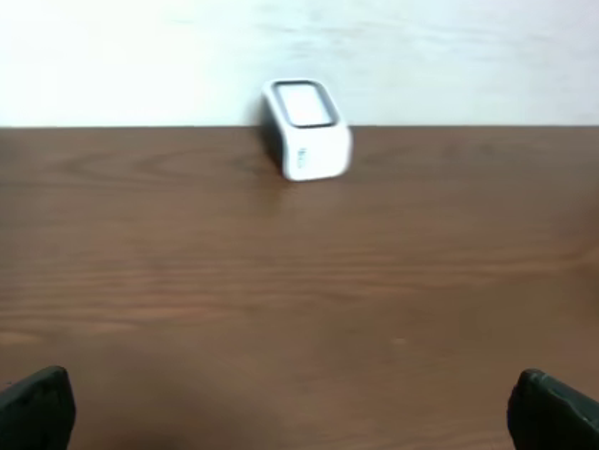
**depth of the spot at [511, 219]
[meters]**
~0.607m.

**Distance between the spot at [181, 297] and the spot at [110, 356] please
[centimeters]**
~8.0cm.

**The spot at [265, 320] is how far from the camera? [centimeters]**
~40.5cm.

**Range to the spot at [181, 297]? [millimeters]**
~409mm.

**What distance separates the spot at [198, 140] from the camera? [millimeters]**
~631mm.

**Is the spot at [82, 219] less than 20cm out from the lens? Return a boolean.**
False

